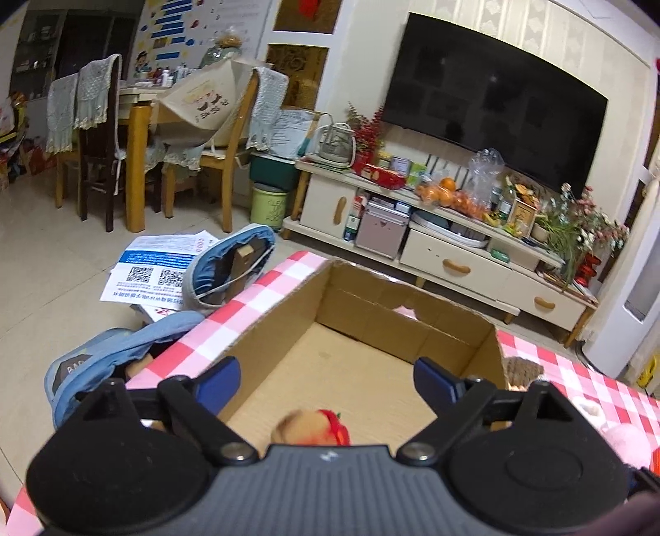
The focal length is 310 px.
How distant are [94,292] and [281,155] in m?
1.068

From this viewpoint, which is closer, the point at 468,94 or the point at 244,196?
the point at 468,94

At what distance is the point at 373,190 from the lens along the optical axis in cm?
127.2

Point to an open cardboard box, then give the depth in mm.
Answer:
[449,330], 317 mm

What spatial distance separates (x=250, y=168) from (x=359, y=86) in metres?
0.709

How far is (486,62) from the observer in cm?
102.5

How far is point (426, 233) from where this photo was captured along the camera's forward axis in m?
1.257

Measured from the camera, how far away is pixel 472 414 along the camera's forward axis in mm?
75

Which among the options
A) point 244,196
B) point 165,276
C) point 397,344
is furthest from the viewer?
point 244,196

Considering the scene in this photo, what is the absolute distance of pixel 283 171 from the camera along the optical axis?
138.2 cm

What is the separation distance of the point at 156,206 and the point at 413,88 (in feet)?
4.719

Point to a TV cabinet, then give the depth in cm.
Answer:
(453, 256), 126.5 cm

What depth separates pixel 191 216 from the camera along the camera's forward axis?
1.492m

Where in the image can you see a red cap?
(338, 430)

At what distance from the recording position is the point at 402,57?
1.136m

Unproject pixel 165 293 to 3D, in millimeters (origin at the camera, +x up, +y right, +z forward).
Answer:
(-4, -279, 474)

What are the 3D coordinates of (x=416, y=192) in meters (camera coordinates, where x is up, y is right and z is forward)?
(0.432, 0.384, 1.268)

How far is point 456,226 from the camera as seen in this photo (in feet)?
4.262

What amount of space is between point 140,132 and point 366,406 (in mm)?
1334

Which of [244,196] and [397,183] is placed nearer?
[397,183]
